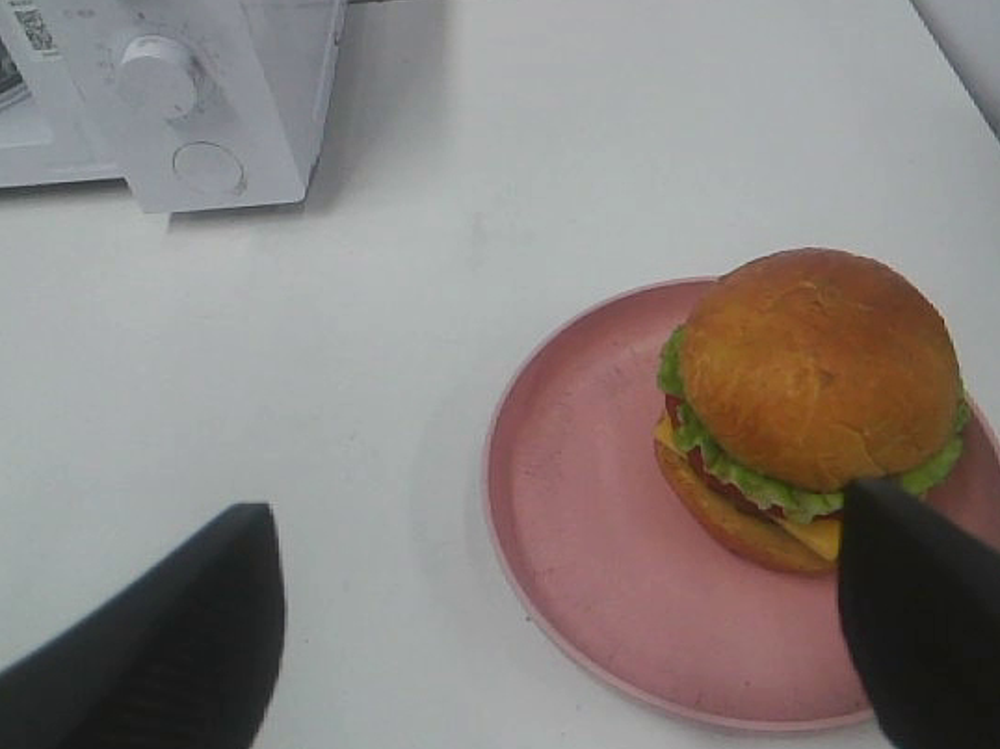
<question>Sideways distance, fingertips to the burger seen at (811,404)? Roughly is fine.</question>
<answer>The arm's lateral step to align the jaws with the burger seen at (811,404) is 0.09 m to the right.</answer>
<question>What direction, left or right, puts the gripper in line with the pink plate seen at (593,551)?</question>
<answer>Relative to my fingers, the pink plate seen at (593,551) is on my right.</answer>
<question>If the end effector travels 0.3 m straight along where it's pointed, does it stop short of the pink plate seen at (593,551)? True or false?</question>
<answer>false</answer>
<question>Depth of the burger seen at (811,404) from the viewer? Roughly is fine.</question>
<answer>Measured from the camera, the burger seen at (811,404) is 0.32 m away.</answer>
